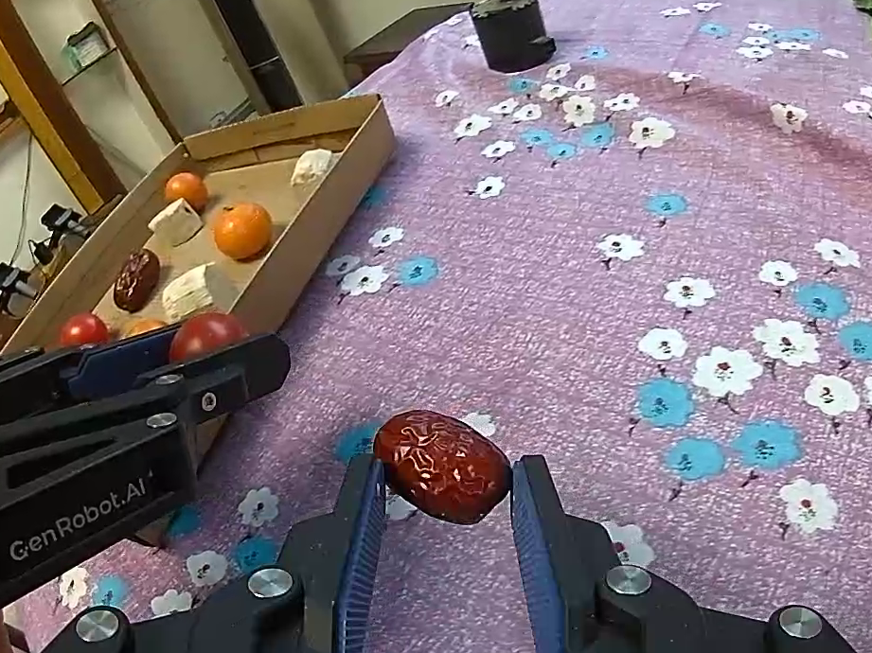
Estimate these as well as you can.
Q1. Quick check: width of the smooth round red fruit at [446, 470]? Roughly is fine.
A1. I'd estimate 2 centimetres.

Q2. Can you see whether the orange at [240, 231] or the smooth round red fruit at [446, 470] is farther from the camera?
A2. The more distant is the orange.

